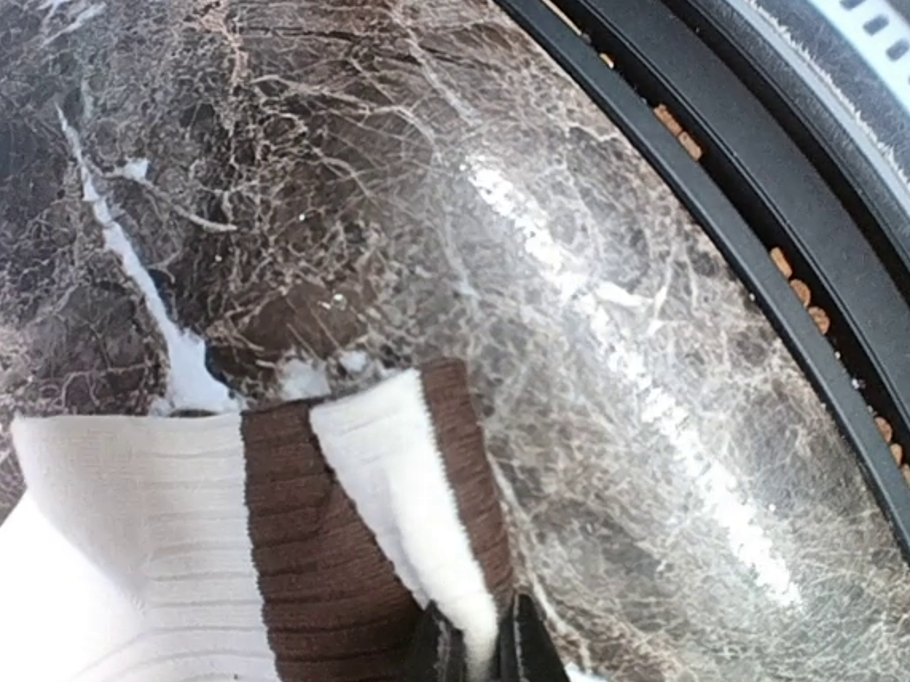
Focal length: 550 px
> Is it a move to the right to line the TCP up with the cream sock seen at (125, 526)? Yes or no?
no
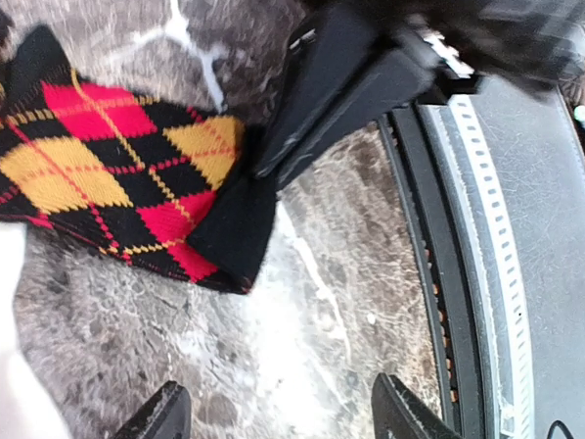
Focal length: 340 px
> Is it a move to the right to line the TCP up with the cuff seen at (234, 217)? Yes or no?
no
